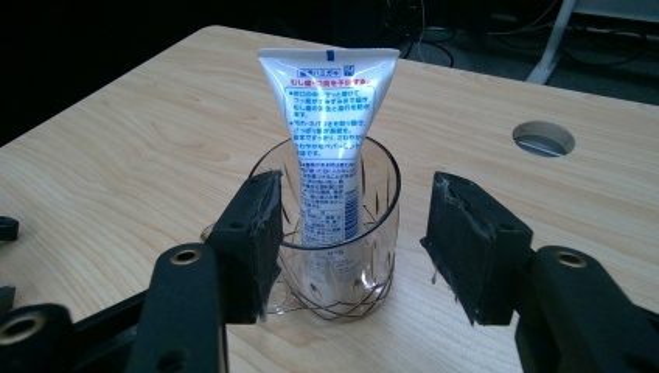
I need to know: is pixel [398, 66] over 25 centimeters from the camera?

Yes.

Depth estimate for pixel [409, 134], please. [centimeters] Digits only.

32.9

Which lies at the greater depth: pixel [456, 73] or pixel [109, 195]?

pixel [456, 73]

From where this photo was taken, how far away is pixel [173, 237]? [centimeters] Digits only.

28.5

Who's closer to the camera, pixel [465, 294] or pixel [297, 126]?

pixel [465, 294]

